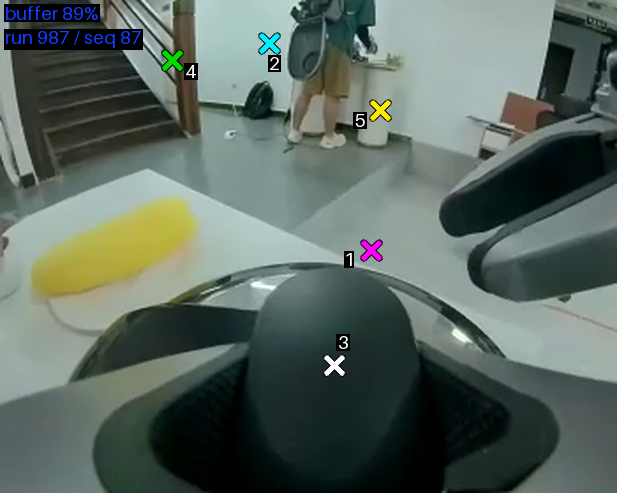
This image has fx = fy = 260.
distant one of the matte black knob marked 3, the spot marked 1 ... The spot marked 1
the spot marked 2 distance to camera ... 273 cm
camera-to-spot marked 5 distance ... 211 cm
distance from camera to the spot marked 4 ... 224 cm
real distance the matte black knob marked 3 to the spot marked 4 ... 324 cm
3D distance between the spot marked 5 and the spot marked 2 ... 184 cm
